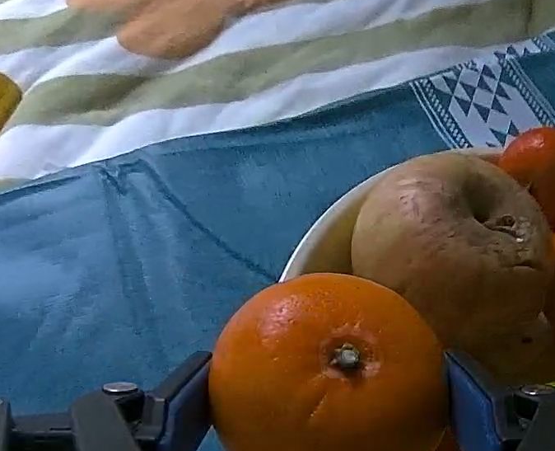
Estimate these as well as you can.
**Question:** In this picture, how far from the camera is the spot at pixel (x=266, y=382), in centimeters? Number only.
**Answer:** 12.1

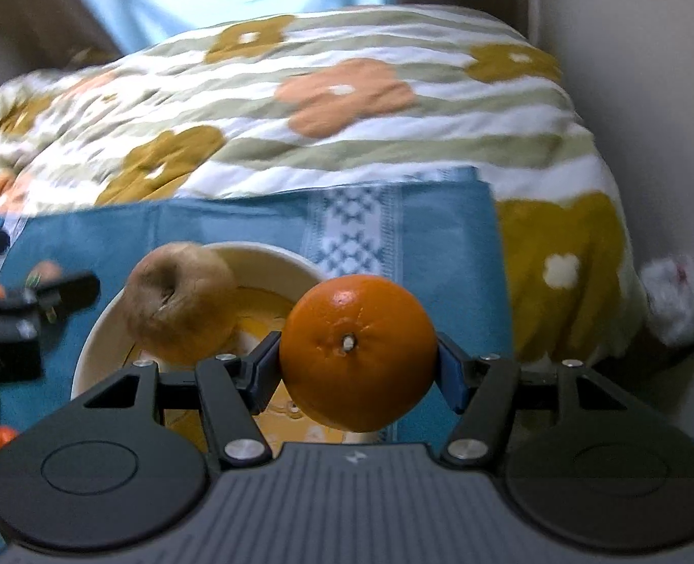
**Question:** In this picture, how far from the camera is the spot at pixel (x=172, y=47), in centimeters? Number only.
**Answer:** 97.7

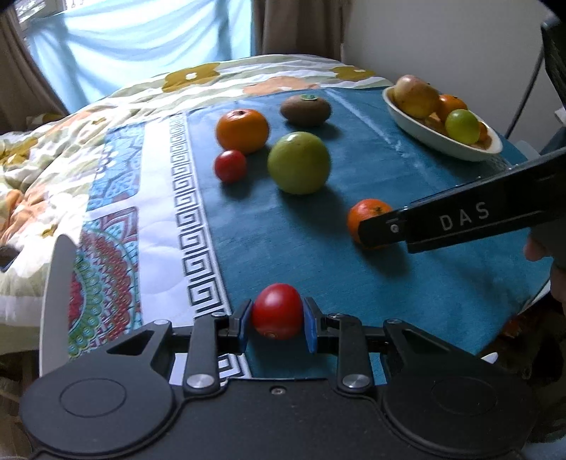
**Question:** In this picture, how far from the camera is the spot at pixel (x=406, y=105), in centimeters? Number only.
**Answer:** 32.1

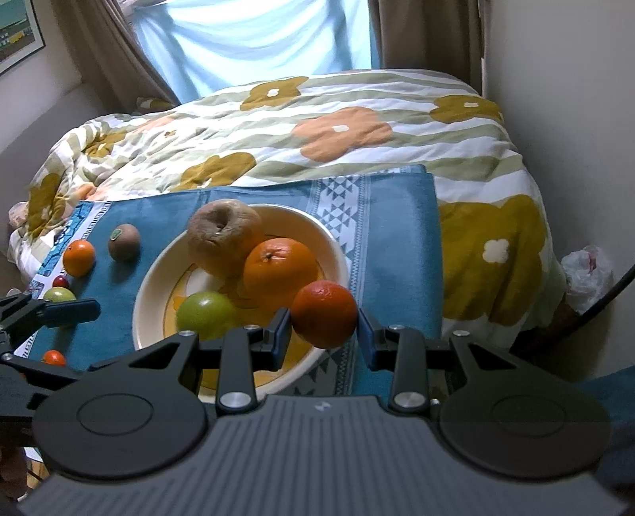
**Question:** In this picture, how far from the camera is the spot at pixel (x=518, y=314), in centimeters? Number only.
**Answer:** 43.3

